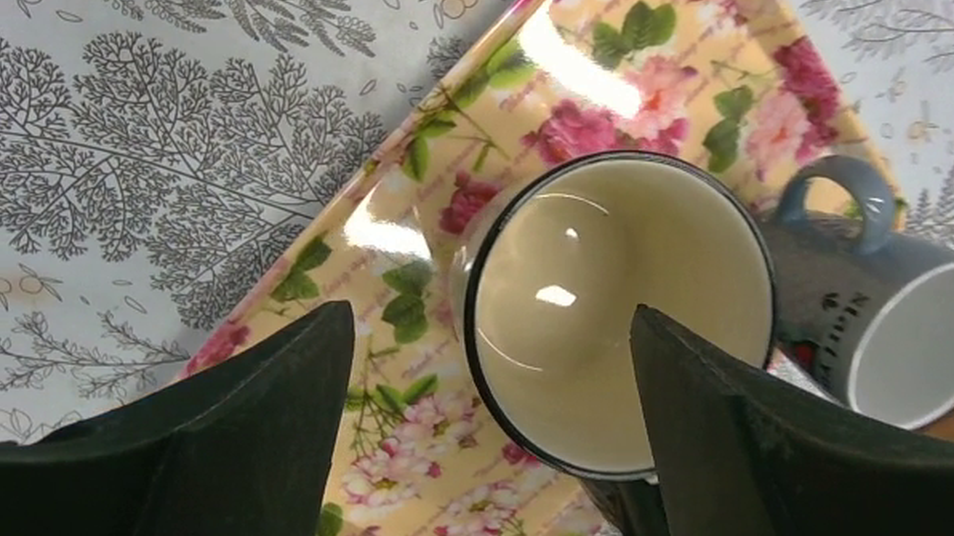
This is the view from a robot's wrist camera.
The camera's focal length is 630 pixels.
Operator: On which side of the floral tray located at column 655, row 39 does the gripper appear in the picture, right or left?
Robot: Left
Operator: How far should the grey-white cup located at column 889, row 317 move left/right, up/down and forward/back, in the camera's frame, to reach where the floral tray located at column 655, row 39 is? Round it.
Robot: 7cm to the left, 10cm up, 4cm forward
